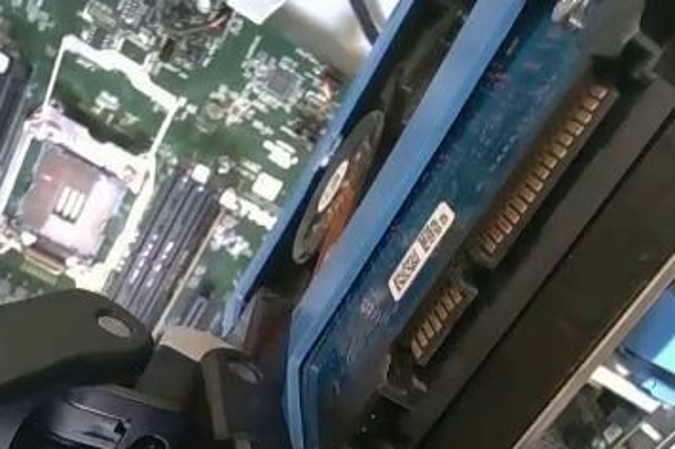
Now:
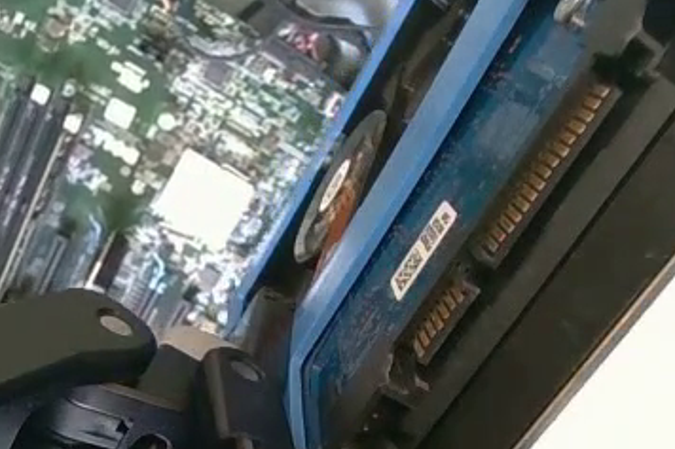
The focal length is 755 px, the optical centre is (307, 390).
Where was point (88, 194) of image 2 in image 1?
[229, 258]
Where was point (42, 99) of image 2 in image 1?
[201, 177]
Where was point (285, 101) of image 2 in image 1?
hidden
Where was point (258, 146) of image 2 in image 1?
hidden
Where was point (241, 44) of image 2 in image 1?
hidden
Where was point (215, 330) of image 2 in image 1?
hidden
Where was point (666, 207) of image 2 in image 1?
on the gripper
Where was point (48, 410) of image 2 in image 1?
on the gripper
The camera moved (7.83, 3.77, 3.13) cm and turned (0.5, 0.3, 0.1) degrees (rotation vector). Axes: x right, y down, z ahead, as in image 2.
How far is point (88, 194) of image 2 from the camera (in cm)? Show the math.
In image 1: (229, 258)
Lens distortion: small
Corrected for the turn = (229, 258) rotated by (-0.5, -0.3, -0.1) degrees = (225, 265)
Disparity in x = 225 - 88 = 137 px
Pixels from centre = 225 - 307 = -82 px
Depth = (focal length × move right - pixels from centre × move ahead) / disparity = (755 × 7.83 - (-82) × 3.13) / 137 = (5911.65 - (-256.66)) / 137 = 6168.31 / 137 = 45.0 cm
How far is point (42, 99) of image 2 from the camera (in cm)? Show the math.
In image 1: (201, 177)
Lens distortion: small
Corrected for the turn = (201, 177) rotated by (-0.5, -0.3, -0.1) degrees = (197, 184)
Disparity in x = 197 - 42 = 155 px
Pixels from centre = 197 - 307 = -110 px
Depth = (focal length × move right - pixels from centre × move ahead) / disparity = (755 × 7.83 - (-110) × 3.13) / 155 = (5911.65 - (-344.3)) / 155 = 6255.95 / 155 = 40.4 cm
